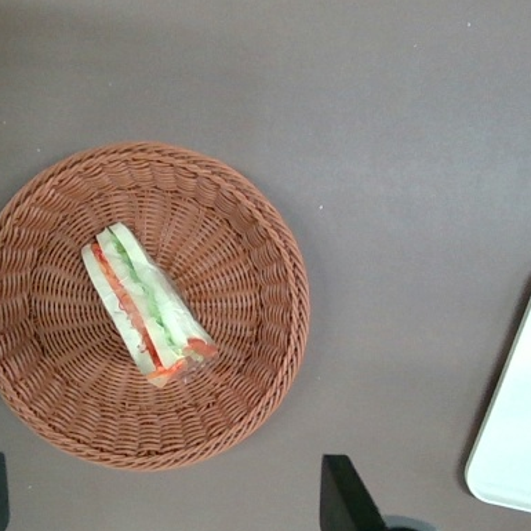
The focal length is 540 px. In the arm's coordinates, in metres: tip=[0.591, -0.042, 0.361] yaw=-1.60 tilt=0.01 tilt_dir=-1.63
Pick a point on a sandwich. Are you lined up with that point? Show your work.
Sandwich: at (168, 345)
Spot straight below the gripper: (189, 286)
Offset right in the picture ~ -0.014 m
Offset up in the picture ~ -0.028 m
Picture right, in the arm's axes = (cos(yaw), sin(yaw)) = (cos(-1.60), sin(-1.60)) = (-0.029, -1.000)
Picture up, in the arm's axes = (-sin(yaw), cos(yaw)) = (1.000, -0.029)
Move = offset right * picture right + offset up * picture up = -0.014 * (-0.029, -1.000) + (-0.028) * (1.000, -0.029) = (-0.028, 0.015) m
Target = tip + move = (0.591, -0.042) + (-0.028, 0.015) = (0.563, -0.027) m
Length of the move = sqrt((-0.028)**2 + 0.015**2) = 0.032 m
Lined up (within 0.02 m)? 0.032 >= 0.02, so no
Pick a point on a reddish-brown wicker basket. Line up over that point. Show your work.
Reddish-brown wicker basket: at (58, 363)
Spot straight below the gripper: (189, 286)
Offset right in the picture ~ -0.128 m
Offset up in the picture ~ -0.075 m
Picture right, in the arm's axes = (cos(yaw), sin(yaw)) = (cos(-1.60), sin(-1.60)) = (-0.029, -1.000)
Picture up, in the arm's axes = (-sin(yaw), cos(yaw)) = (1.000, -0.029)
Move = offset right * picture right + offset up * picture up = -0.128 * (-0.029, -1.000) + (-0.075) * (1.000, -0.029) = (-0.071, 0.130) m
Target = tip + move = (0.591, -0.042) + (-0.071, 0.130) = (0.520, 0.088) m
Length of the move = sqrt((-0.071)**2 + 0.130**2) = 0.148 m
Lined up before moving (within 0.02 m)? 0.148 >= 0.02, so no
